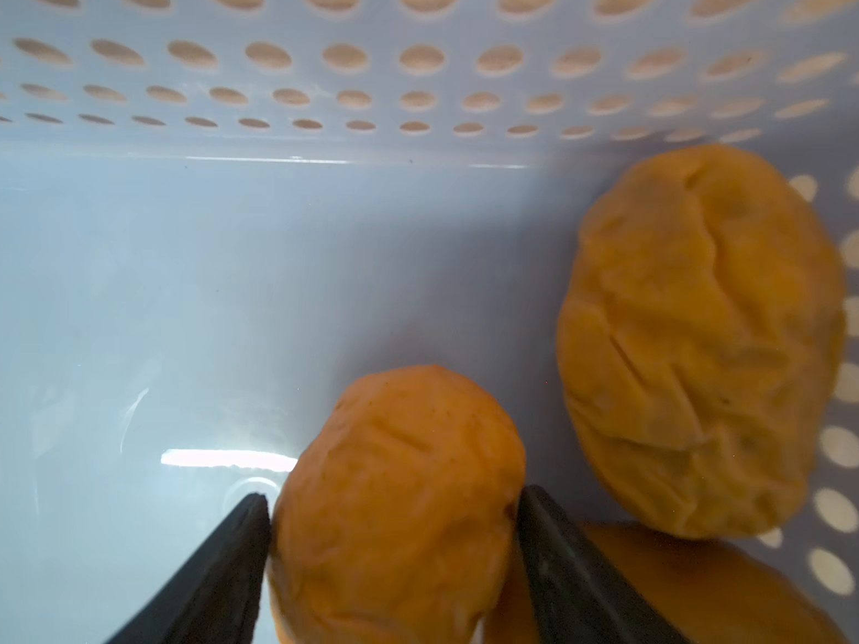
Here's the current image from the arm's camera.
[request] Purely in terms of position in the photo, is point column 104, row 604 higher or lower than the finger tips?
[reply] Lower.
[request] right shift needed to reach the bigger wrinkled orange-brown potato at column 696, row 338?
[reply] Yes.
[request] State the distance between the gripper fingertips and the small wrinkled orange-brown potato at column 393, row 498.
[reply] roughly 2.4 cm
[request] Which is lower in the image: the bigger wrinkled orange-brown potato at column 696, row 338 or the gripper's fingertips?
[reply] The gripper's fingertips.
